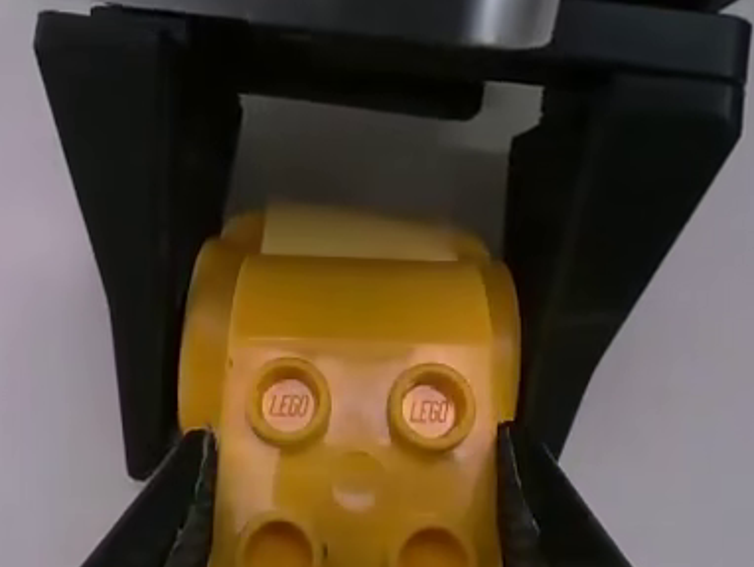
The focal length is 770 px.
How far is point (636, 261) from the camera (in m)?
0.114
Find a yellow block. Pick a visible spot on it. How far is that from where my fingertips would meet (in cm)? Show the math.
Where the fingertips would meet: at (332, 477), depth: about 9.5 cm
Yellow block: at (348, 356), depth: about 9.1 cm
Forward = object depth - fingertip depth = 9.1 - 9.5 = -0.4 cm
Right of the fingertips: about 0.2 cm
Down from the fingertips: about -1.6 cm
Straight-line distance = sqrt(forward^2 + right^2 + down^2) = sqrt((-0.4)^2 + 0.2^2 + (-1.6)^2) = 1.7 cm
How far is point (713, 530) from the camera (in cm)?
14.1
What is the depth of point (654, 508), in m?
0.143
